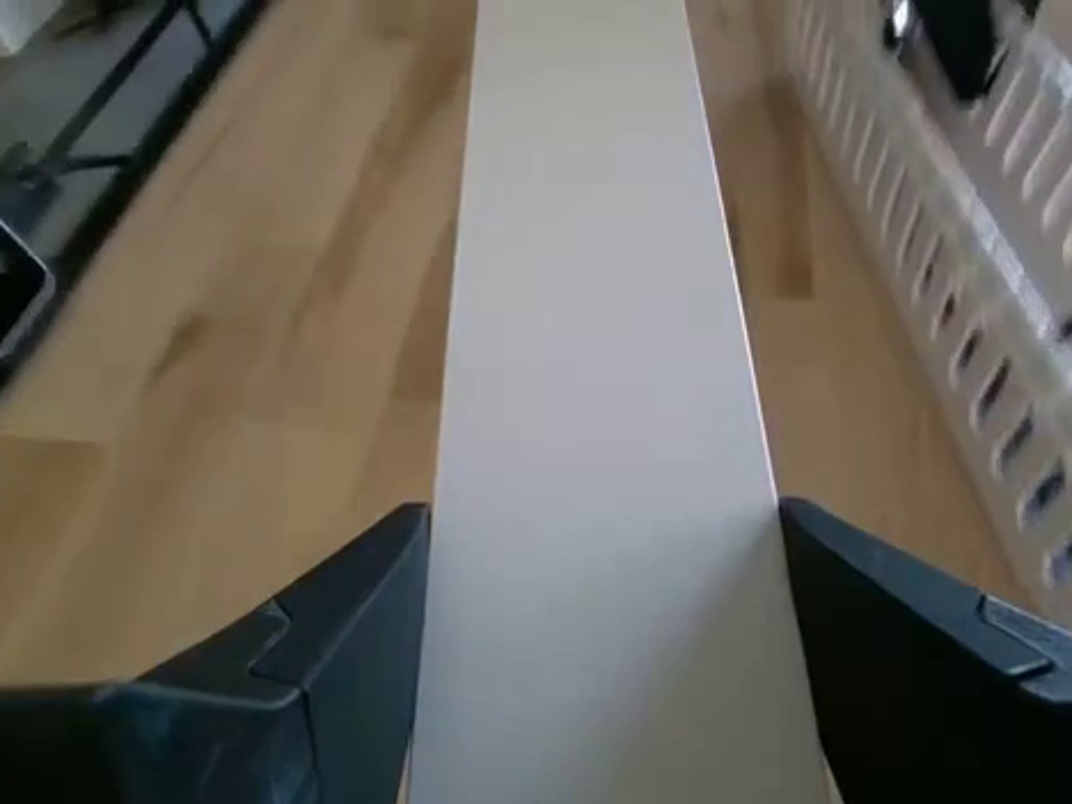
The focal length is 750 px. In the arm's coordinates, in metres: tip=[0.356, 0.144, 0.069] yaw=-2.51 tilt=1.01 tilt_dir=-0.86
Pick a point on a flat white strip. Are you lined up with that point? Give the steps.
Flat white strip: at (598, 344)
Spot straight below the gripper: (612, 541)
Gap right in the image ≈ -0.001 m
Gap up in the image ≈ 0.026 m
Image right, in the arm's axes = (cos(yaw), sin(yaw)) = (cos(-2.51), sin(-2.51)) = (-0.807, -0.590)
Image up, in the arm's axes = (-sin(yaw), cos(yaw)) = (0.590, -0.807)
Move = gap right × image right + gap up × image up = -0.001 × (-0.807, -0.590) + 0.026 × (0.590, -0.807) = (0.016, -0.020) m
Target = tip + move = (0.356, 0.144) + (0.016, -0.020) = (0.372, 0.124) m
Length of the move = √(0.016² + (-0.020)²) = 0.026 m
Lined up (within 0.02 m)? 0.026 ≥ 0.02, so no
